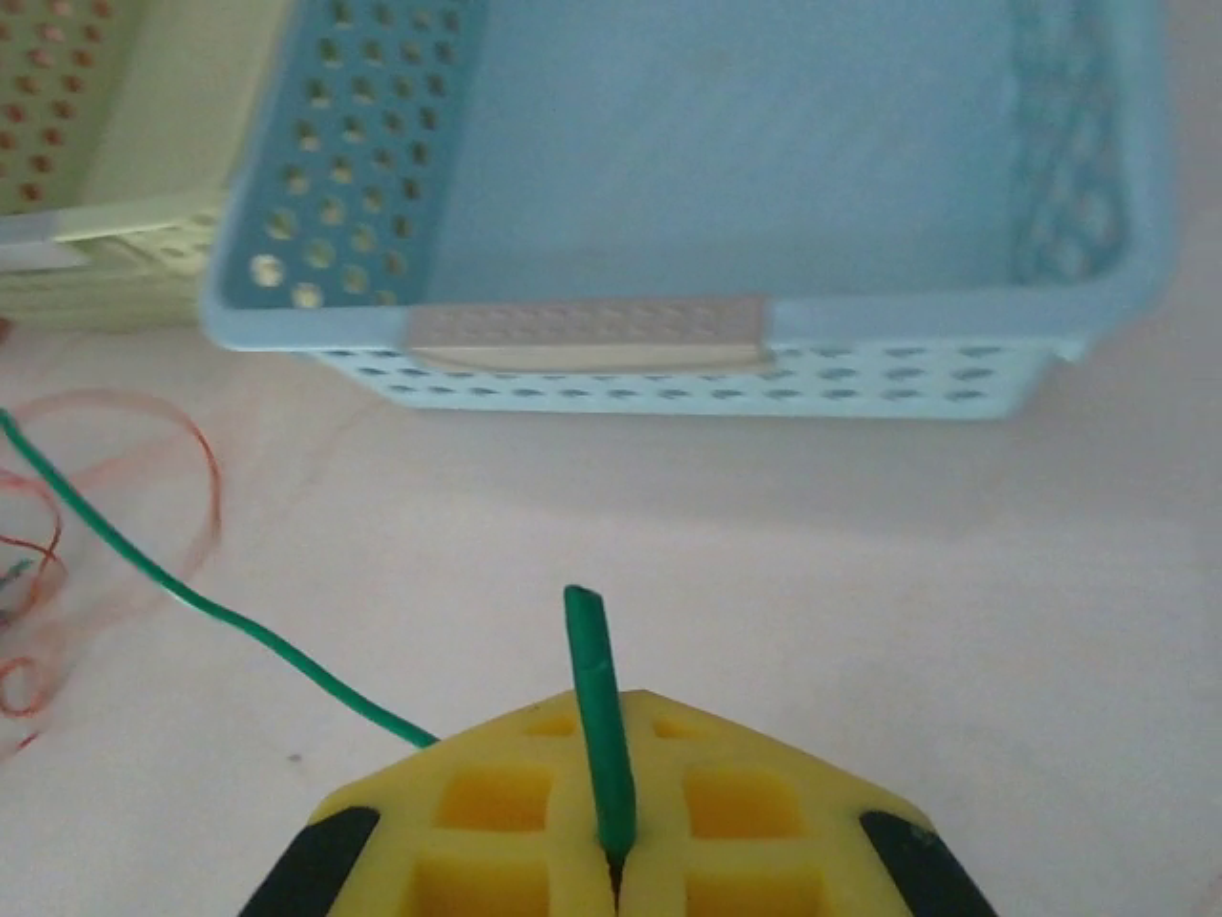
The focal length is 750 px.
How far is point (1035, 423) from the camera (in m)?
0.197
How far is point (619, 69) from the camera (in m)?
0.274
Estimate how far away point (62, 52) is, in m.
0.348
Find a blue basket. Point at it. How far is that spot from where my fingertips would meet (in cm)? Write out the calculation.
Where the fingertips would meet: pixel (618, 727), depth: about 9.4 cm
Blue basket: pixel (867, 209), depth: about 22.7 cm
Forward = object depth - fingertip depth = 22.7 - 9.4 = 13.3 cm
Right of the fingertips: about 7.8 cm
Down from the fingertips: about -10.9 cm
Distance = sqrt(forward^2 + right^2 + down^2) = sqrt(13.3^2 + 7.8^2 + (-10.9)^2) = 18.9 cm
